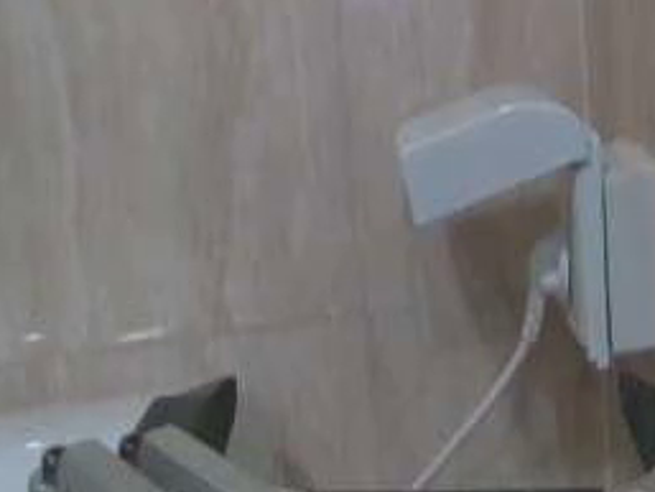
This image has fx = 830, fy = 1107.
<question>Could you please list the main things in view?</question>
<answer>Wall, white boxes with a raised cover, pale cord, gripper fingers, white surface</answer>
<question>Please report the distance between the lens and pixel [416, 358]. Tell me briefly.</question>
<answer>Looks like 63.4 cm.</answer>
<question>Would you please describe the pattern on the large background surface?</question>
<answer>It has soft, mostly vertical streaks in beige and brown tones.</answer>
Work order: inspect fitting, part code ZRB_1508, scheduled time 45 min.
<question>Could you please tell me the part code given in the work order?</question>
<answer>The part code in the work order is ZRB_1508.</answer>
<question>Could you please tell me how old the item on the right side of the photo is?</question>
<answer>I'm sorry, but its age can't be told from the photo.</answer>
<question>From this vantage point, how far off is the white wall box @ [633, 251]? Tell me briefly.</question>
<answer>47.0 cm.</answer>
